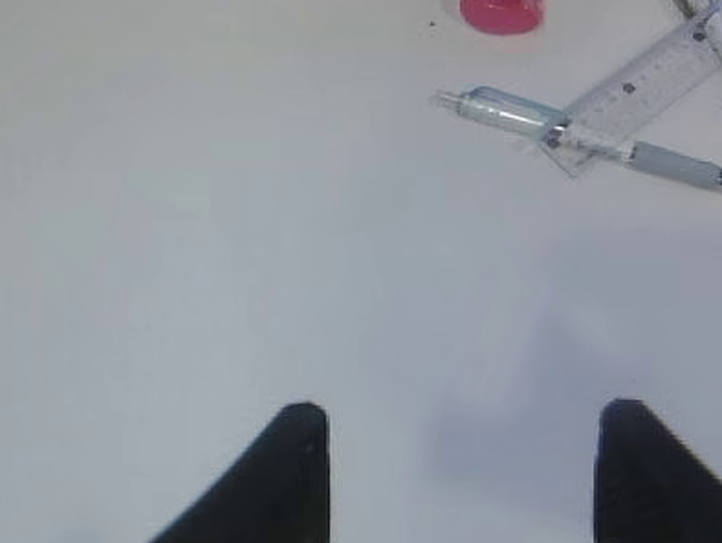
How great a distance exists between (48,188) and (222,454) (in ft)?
0.48

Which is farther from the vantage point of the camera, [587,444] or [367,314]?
[367,314]

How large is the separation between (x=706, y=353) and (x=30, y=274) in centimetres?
28.2

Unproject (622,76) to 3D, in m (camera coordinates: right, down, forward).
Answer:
(0.126, -0.094, 0.423)

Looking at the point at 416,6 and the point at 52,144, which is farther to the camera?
the point at 416,6

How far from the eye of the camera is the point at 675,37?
0.43 meters

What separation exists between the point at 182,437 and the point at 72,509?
0.146 ft

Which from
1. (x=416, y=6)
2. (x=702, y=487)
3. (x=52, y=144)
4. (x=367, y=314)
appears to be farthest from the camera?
(x=416, y=6)

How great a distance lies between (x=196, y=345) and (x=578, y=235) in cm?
16.8

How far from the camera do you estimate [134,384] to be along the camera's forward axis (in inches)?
14.51

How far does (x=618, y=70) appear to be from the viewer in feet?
1.42

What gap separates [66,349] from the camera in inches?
14.81

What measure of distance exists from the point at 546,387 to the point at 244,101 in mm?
194

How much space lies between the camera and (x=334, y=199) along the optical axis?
1.323ft

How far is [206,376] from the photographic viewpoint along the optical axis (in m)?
0.37

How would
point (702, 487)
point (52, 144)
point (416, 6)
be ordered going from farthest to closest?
1. point (416, 6)
2. point (52, 144)
3. point (702, 487)

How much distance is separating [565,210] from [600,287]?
1.58 inches

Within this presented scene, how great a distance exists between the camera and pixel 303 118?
424 mm

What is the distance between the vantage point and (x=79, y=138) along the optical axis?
1.383 feet

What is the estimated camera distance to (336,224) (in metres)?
0.40

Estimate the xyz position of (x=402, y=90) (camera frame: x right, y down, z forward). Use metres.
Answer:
(0.020, -0.087, 0.429)

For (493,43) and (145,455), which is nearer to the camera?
(145,455)

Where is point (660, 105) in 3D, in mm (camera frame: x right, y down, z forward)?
(142, -79, 416)
